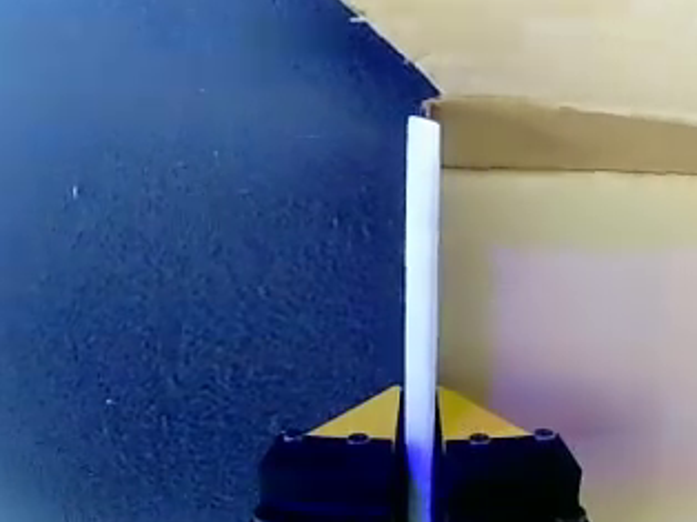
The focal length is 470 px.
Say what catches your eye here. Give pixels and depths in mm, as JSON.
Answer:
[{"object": "box floor", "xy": [662, 365], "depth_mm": 101}]

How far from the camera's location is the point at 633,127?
99 millimetres

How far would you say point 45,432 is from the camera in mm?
133

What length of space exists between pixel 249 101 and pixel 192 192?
0.029 m

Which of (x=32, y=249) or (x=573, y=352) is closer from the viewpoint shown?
(x=573, y=352)

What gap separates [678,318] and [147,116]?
160mm

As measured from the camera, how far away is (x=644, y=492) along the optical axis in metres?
0.104

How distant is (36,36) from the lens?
0.136m

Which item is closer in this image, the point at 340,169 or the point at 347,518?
the point at 347,518

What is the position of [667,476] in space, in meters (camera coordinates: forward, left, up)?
(0.103, -0.088, -0.066)

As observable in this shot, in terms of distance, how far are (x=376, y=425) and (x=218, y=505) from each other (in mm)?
67

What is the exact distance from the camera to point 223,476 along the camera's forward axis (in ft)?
0.402

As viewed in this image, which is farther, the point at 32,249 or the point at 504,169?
the point at 32,249

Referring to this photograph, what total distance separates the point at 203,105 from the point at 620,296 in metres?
0.123

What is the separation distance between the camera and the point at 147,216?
12.6cm

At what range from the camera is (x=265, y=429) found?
121mm

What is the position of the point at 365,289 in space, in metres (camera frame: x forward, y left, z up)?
(0.117, -0.004, -0.007)

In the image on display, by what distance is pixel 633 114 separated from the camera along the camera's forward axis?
0.322 ft
